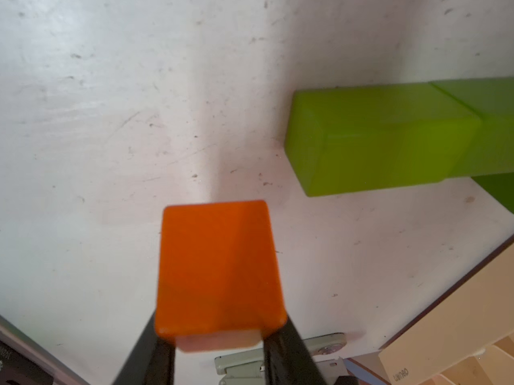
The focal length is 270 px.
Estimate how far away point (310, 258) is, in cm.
19.8
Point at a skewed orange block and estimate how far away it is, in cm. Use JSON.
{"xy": [220, 298], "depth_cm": 6.7}
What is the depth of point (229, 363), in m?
0.28
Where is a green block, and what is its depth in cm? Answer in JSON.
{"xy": [373, 137], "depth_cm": 9.3}
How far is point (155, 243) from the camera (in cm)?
16.0
